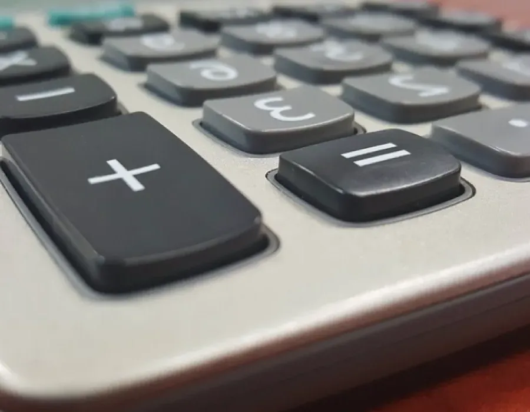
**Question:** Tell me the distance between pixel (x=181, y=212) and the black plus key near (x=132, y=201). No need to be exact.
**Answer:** 4 millimeters

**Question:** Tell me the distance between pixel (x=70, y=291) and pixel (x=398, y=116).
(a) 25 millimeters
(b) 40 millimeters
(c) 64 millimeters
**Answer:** (b) 40 millimeters

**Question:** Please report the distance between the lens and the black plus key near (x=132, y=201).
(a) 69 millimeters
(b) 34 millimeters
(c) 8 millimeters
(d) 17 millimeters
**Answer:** (a) 69 millimeters

